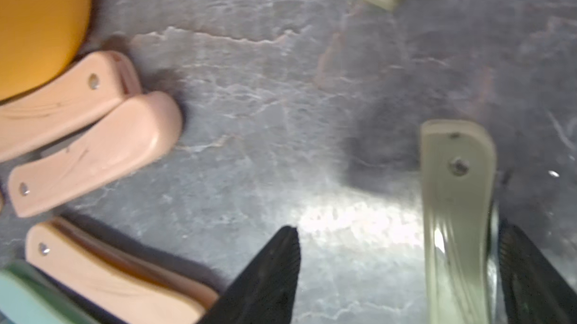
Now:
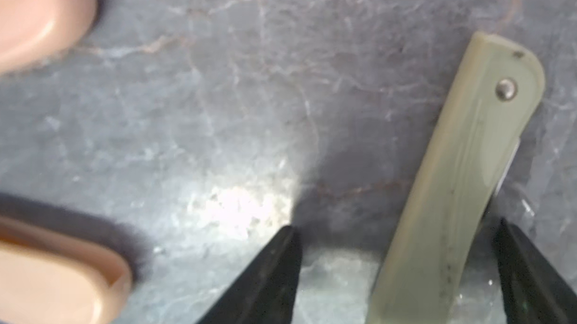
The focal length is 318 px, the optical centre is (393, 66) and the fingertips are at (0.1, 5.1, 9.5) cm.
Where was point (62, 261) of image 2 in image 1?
[180, 297]
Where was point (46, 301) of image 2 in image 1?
[172, 322]
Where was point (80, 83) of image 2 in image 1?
[179, 171]
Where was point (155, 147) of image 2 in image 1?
[228, 214]
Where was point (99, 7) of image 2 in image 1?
[184, 119]
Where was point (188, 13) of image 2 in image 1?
[237, 117]
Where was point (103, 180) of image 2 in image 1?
[200, 238]
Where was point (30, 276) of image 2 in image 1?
[163, 306]
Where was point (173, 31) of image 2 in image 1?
[230, 131]
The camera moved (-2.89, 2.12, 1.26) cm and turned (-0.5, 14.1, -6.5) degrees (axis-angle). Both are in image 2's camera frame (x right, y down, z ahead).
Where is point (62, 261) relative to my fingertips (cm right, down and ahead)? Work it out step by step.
In image 1: (180, 297)
Lens distortion: small
With the camera's turn undone = (180, 297) rotated by (0.5, -14.1, 6.5) degrees = (9, 314)
Parallax in x = 9 - 62 = -53 px
Pixels from centre = 9 - 393 = -384 px
Depth = (focal length * move right - pixels from centre * move ahead) / parallax = (318 * (-2.89) - (-384) * 1.26) / (-53) = (-919.02 - (-483.84)) / (-53) = -435.18 / (-53) = 8.2 cm
Right of the camera ≈ -8.6 cm
Down from the camera ≈ 4.7 cm
Offset = (right, down, depth) - fingertips = (-8.6, 4.7, 8.2) - (0.1, 5.1, 9.5) = (-8.7, -0.4, -1.3) cm
Between the fingers? no
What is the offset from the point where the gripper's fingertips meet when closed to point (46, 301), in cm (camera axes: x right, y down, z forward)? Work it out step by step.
In image 1: (172, 322)
Lens distortion: small
With the camera's turn undone = (172, 322) rotated by (0.5, -14.1, 6.5) degrees = (-8, 346)
Parallax in x = -8 - 46 = -54 px
Pixels from centre = -8 - 393 = -401 px
Depth = (focal length * move right - pixels from centre * move ahead) / parallax = (318 * (-2.89) - (-401) * 1.26) / (-54) = (-919.02 - (-505.26)) / (-54) = -413.76 / (-54) = 7.7 cm
Right of the camera ≈ -8.4 cm
Down from the camera ≈ 5.3 cm
Offset = (right, down, depth) - fingertips = (-8.4, 5.3, 7.7) - (0.1, 5.1, 9.5) = (-8.5, 0.2, -1.8) cm
Between the fingers? no
